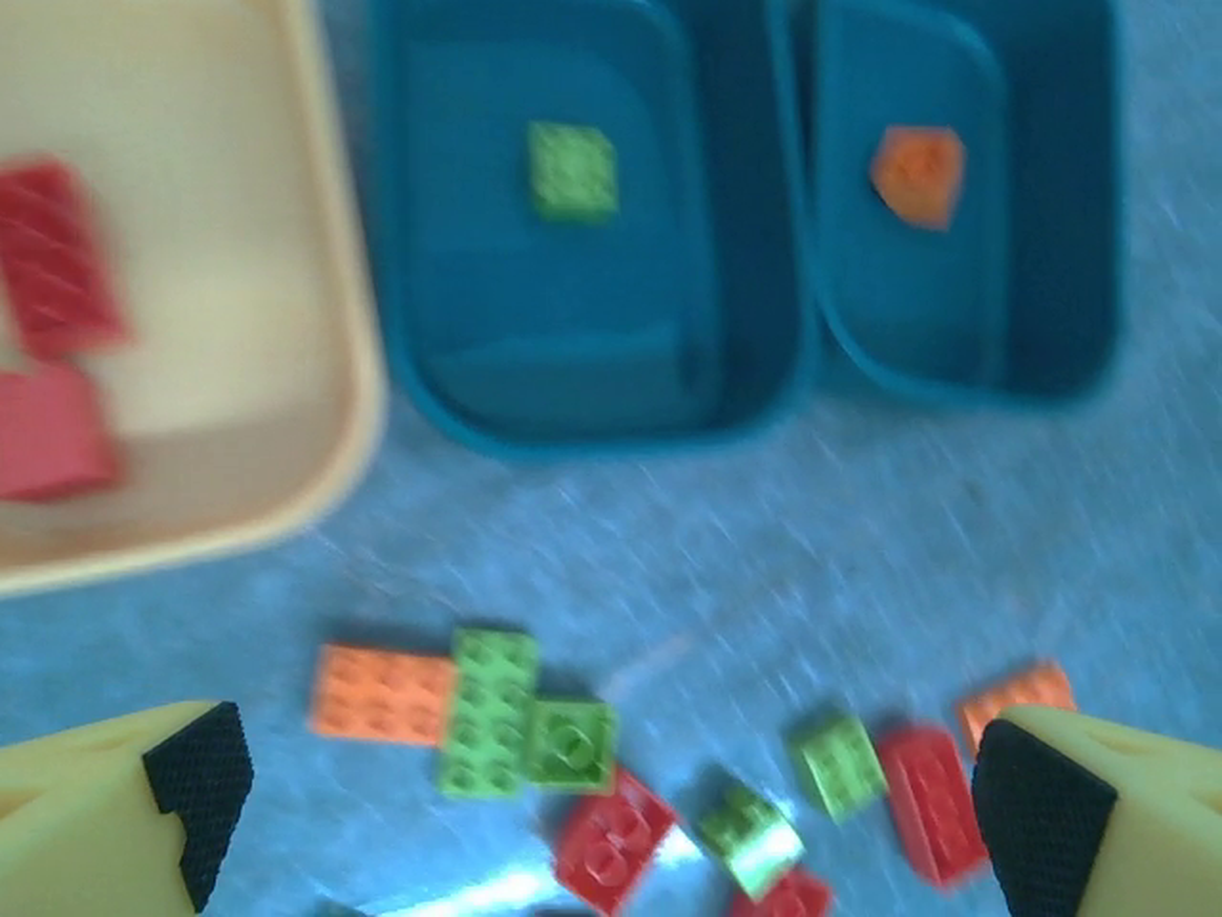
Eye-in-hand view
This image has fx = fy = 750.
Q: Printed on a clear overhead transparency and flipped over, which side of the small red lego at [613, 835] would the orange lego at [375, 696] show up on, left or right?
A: right
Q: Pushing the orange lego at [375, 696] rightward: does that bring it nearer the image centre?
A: yes
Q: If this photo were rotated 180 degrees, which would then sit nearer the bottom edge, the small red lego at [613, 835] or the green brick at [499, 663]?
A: the green brick
